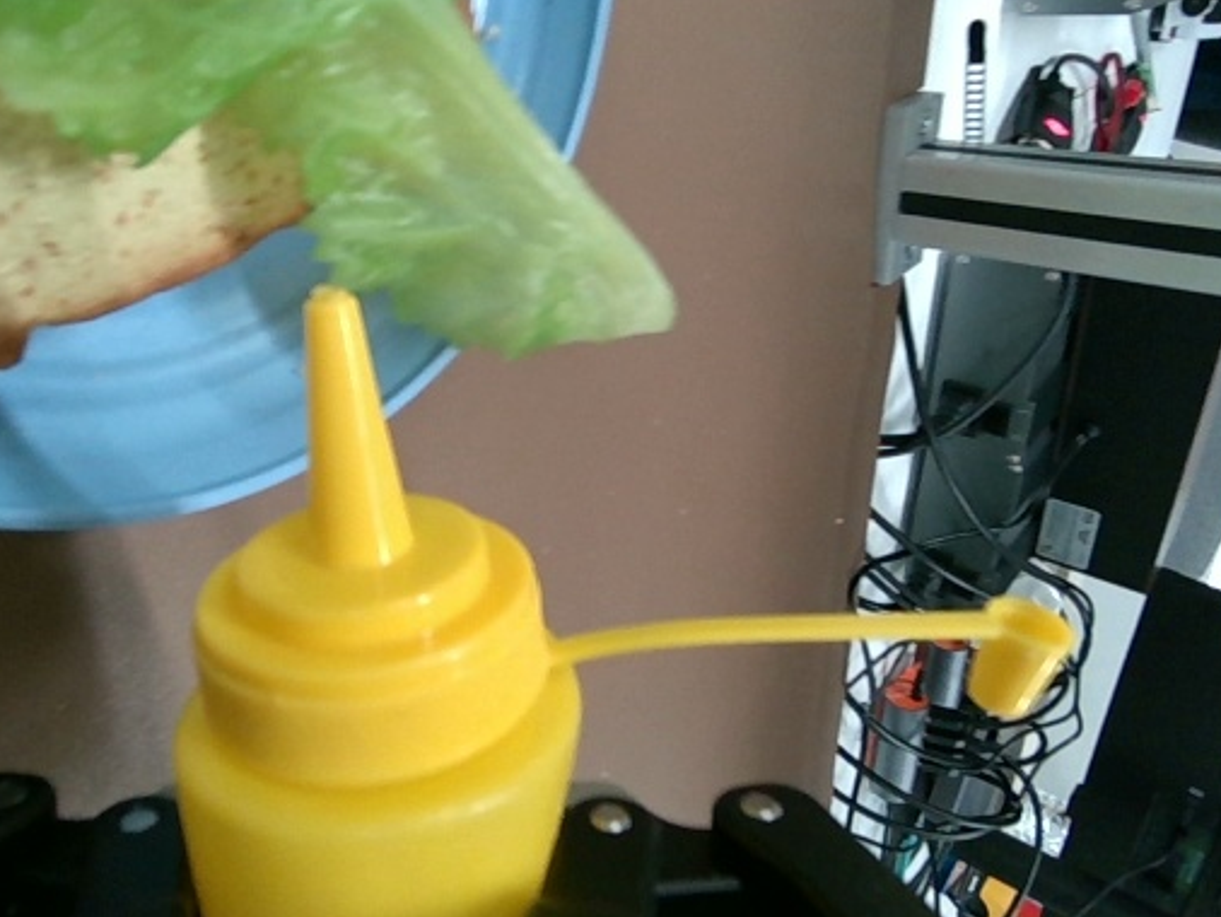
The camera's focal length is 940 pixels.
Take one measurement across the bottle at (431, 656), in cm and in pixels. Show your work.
Real span ≈ 4.5 cm
Opposite edges: (195, 619), (574, 679)
Span in pixels = √((574 - 195)² + (679 - 619)²) = 384 px
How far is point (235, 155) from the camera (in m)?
0.154
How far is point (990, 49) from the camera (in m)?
0.482
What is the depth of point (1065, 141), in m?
0.542
